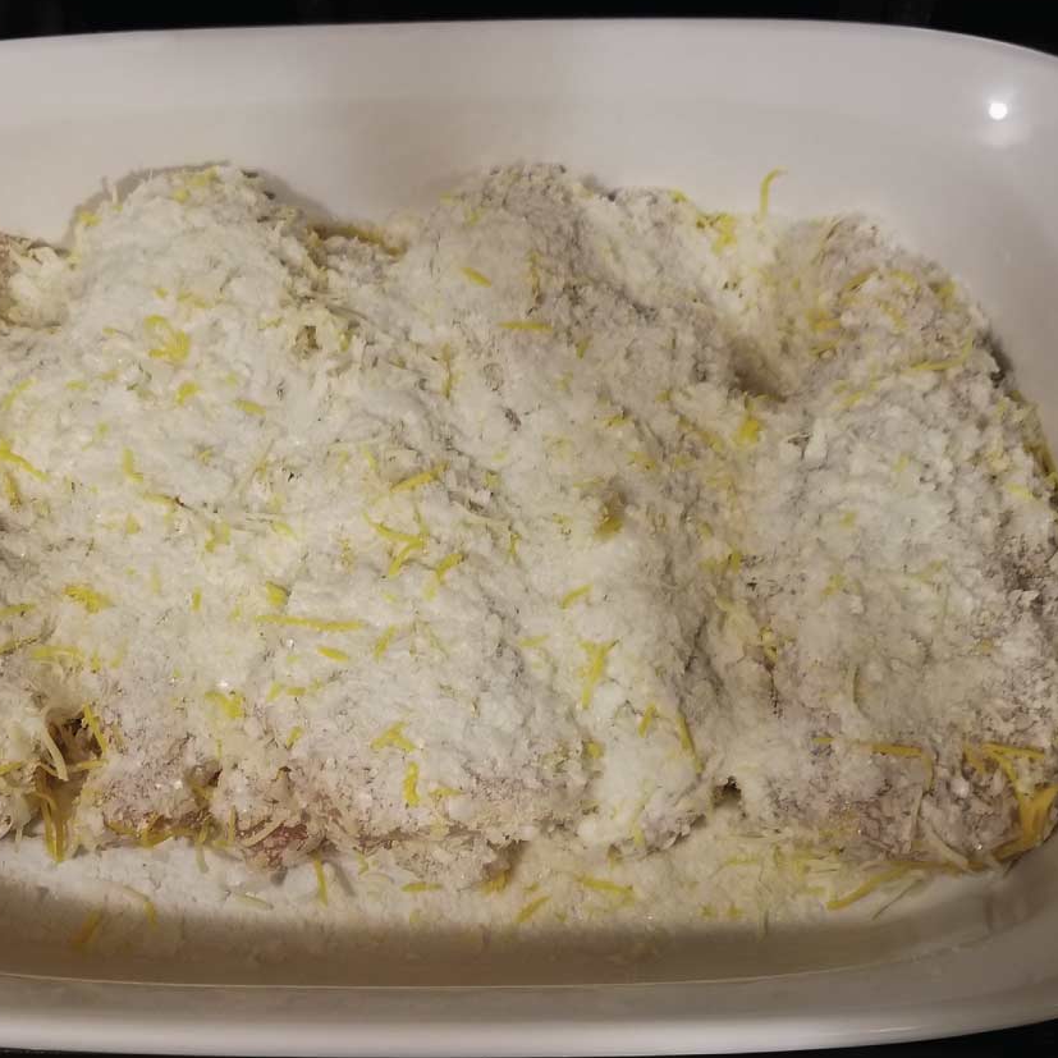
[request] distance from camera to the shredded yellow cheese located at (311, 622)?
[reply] Estimated at 18.5 inches.
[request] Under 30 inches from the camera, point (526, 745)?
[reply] Yes.
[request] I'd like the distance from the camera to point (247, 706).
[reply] Approximately 18.7 inches.
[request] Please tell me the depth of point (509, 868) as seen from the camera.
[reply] About 19.0 inches from the camera.
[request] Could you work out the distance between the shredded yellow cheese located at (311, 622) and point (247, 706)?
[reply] Approximately 1.0 inches.
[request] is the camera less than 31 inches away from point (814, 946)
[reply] Yes.
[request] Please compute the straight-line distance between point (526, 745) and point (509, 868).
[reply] That's roughly 1.5 inches.
